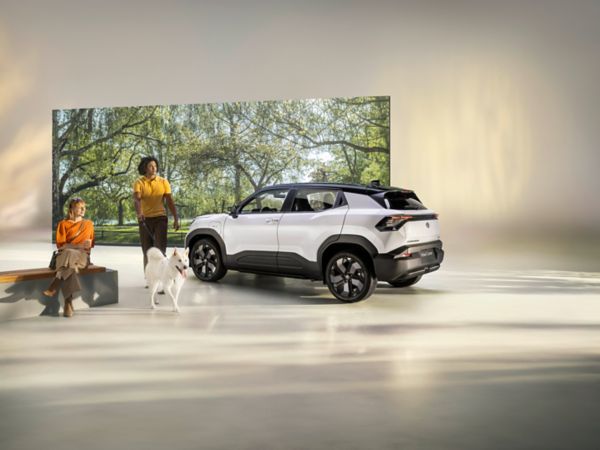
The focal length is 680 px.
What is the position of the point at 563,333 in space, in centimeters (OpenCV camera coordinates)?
(244, 101, 628)

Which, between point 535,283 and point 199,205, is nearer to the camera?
point 535,283

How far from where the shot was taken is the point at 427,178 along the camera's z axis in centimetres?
1527

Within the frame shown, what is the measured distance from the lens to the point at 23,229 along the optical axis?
61.3ft

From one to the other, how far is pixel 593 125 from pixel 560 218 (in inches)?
82.3

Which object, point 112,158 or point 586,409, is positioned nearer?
point 586,409

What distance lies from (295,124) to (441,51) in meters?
3.69

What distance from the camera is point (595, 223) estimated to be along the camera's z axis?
1448cm

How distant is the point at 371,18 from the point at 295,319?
1051 cm

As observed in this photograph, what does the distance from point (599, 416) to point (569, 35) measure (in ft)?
41.5

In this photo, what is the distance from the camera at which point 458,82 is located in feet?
49.3

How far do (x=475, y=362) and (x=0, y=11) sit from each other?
58.7 feet

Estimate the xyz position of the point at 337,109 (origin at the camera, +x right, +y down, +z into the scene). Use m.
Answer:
(0.87, -2.67, 15.63)

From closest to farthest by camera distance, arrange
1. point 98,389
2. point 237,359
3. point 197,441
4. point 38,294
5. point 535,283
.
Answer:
point 197,441 < point 98,389 < point 237,359 < point 38,294 < point 535,283

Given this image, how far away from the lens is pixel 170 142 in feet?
56.0

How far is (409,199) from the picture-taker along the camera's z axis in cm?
830

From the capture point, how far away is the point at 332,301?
319 inches

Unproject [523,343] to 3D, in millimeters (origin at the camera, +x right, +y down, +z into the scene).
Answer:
(1926, 1021, 5836)

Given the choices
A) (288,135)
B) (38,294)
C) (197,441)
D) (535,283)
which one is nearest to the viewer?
(197,441)

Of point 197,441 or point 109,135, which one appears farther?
point 109,135

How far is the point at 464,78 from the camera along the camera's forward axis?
1501 cm

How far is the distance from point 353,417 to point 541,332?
10.5ft

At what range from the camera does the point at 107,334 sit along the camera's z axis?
20.1 ft
